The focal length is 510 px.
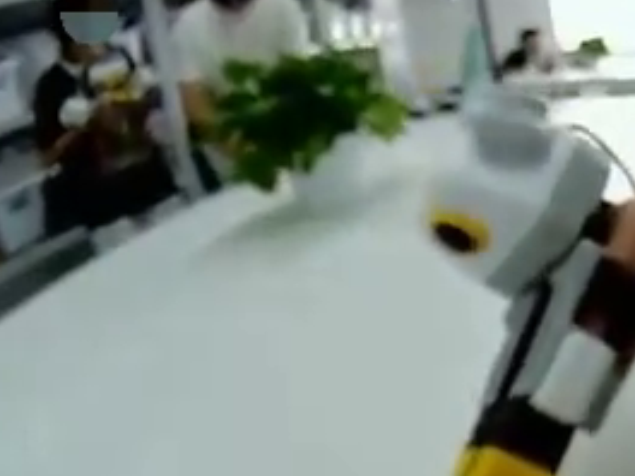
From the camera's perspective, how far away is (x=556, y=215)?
0.578 feet

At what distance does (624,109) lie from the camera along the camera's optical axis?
4.467 feet

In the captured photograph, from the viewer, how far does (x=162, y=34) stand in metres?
2.321

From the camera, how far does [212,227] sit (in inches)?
41.76

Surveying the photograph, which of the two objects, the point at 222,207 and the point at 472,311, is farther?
the point at 222,207

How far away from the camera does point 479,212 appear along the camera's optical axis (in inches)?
7.75

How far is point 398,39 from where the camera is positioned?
425.5 cm

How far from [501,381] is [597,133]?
3.547 feet

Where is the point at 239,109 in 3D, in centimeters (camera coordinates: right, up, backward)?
(-13.7, 21.4, -83.4)

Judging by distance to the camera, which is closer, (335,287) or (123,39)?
(335,287)

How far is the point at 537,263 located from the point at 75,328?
2.350ft

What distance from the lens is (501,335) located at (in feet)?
1.308

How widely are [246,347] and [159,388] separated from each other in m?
0.099

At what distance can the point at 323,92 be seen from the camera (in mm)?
793

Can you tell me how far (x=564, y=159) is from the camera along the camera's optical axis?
0.183 metres

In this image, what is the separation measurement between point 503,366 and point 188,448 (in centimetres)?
27.2

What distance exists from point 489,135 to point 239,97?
715mm

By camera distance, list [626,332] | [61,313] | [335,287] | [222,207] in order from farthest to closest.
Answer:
[222,207] → [61,313] → [335,287] → [626,332]

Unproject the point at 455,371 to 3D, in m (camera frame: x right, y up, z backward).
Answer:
(0.104, -0.102, -0.370)

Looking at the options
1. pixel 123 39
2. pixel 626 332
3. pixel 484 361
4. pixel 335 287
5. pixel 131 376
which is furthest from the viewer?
pixel 123 39

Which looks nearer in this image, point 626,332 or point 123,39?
point 626,332

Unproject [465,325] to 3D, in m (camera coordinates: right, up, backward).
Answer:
(0.128, -0.077, -0.428)

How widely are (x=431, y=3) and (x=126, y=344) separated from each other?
15.055 feet
